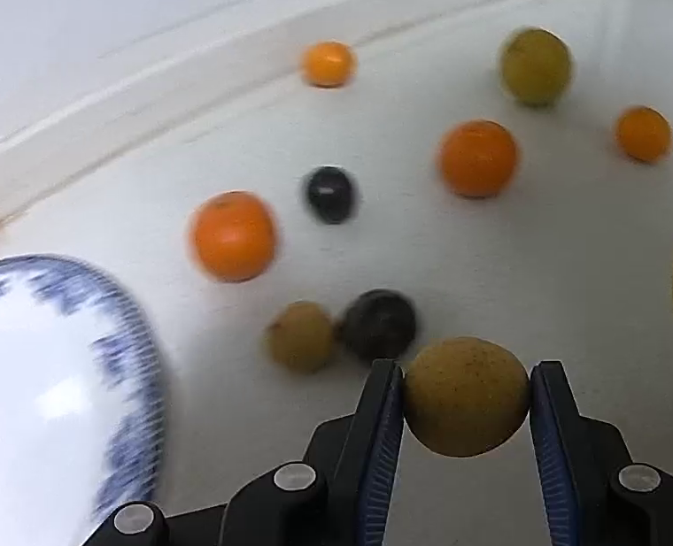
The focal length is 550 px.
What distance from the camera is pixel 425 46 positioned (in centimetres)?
39.8

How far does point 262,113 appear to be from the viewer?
1.150 ft

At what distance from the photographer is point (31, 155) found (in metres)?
0.30

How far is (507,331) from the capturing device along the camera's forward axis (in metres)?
0.21

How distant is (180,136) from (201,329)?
0.17m

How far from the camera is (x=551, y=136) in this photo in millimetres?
298

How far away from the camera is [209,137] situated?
0.34 meters

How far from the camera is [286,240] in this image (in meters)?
0.26

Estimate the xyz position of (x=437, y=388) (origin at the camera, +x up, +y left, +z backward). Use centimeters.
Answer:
(-2.6, -2.1, -11.6)

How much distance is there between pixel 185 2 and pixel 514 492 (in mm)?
337

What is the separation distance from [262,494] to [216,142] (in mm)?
285

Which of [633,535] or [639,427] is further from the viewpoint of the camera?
[639,427]

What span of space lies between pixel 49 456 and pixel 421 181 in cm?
22.4

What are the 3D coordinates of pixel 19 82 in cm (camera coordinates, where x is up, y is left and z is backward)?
(10.9, 20.4, -28.3)

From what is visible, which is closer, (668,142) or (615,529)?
(615,529)

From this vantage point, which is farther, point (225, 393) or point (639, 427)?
point (225, 393)

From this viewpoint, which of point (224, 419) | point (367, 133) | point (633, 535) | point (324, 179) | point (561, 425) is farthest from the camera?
point (367, 133)

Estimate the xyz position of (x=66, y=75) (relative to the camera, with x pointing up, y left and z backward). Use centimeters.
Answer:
(11.8, 17.8, -30.1)

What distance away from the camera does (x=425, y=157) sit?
0.968 feet

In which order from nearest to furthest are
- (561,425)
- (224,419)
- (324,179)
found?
(561,425)
(224,419)
(324,179)

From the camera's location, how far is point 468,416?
113mm

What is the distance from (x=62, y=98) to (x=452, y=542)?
32.4 cm

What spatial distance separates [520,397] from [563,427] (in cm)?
2.0
